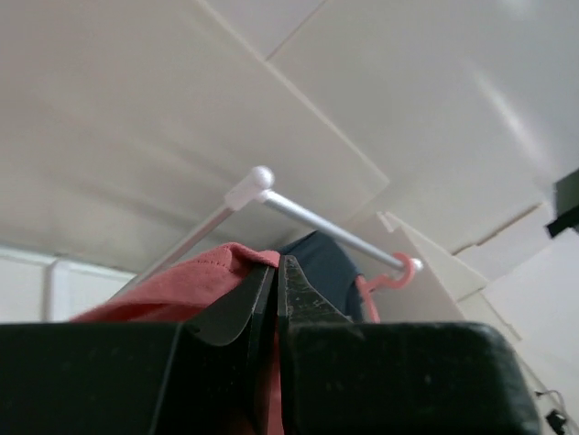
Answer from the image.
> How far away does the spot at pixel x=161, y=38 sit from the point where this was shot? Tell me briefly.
Approximately 502mm.
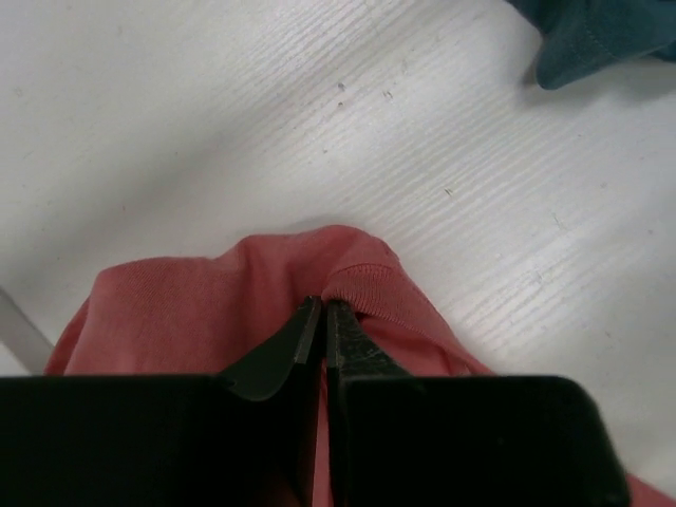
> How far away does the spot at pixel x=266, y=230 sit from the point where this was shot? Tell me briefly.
Approximately 168mm.
